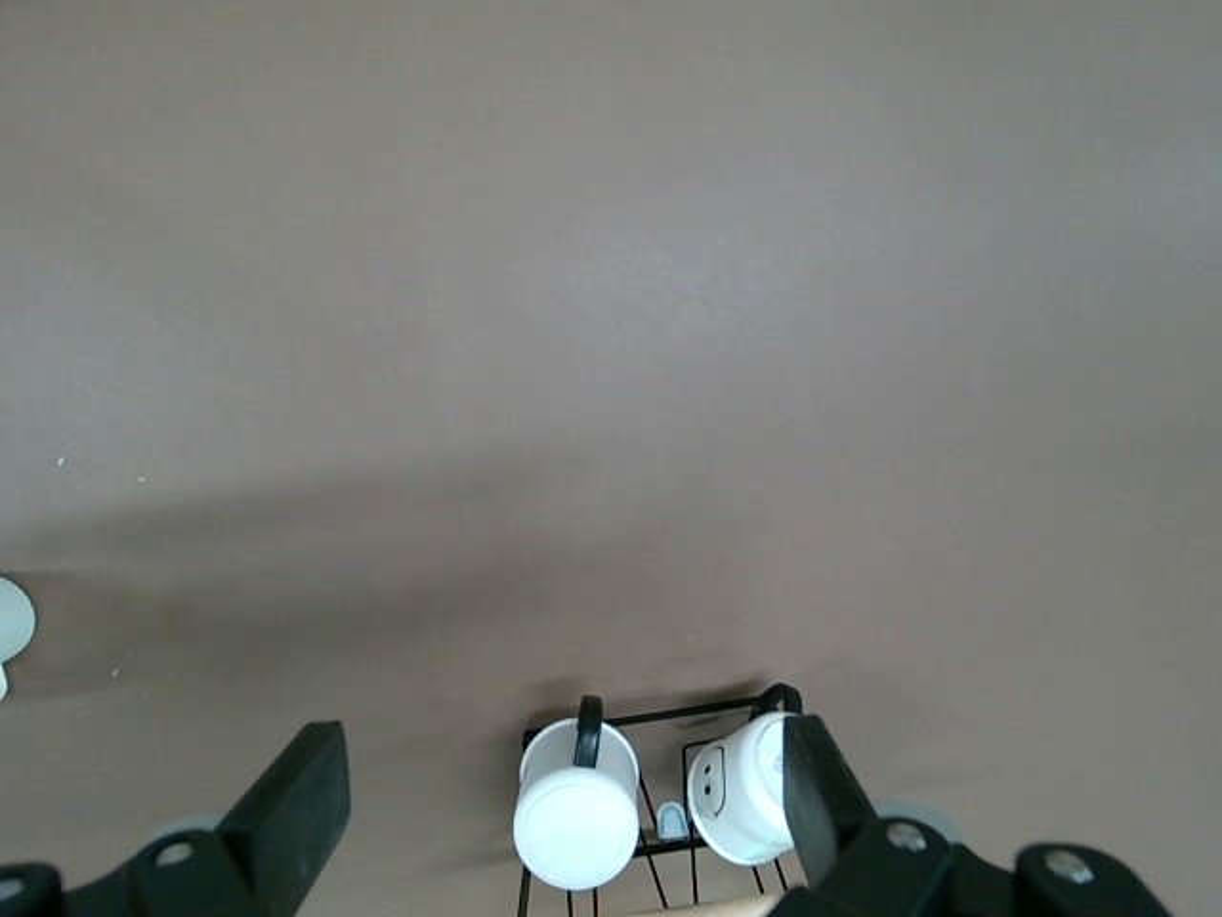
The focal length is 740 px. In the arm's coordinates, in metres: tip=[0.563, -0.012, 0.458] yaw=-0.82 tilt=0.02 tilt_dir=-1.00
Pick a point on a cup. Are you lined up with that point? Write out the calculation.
Cup: at (575, 816)
Where the gripper would land: (584, 467)
Gap right in the image ≈ -0.010 m
Gap up in the image ≈ -0.226 m
Image right, in the arm's axes = (cos(yaw), sin(yaw)) = (cos(-0.82), sin(-0.82)) = (0.682, -0.731)
Image up, in the arm's axes = (-sin(yaw), cos(yaw)) = (0.731, 0.682)
Move = gap right × image right + gap up × image up = -0.010 × (0.682, -0.731) + (-0.226) × (0.731, 0.682) = (-0.172, -0.147) m
Goal = tip + move = (0.563, -0.012) + (-0.172, -0.147) = (0.391, -0.159) m
Distance to move = √((-0.172)² + (-0.147)²) = 0.226 m
Lined up (within 0.02 m)? 0.226 ≥ 0.02, so no
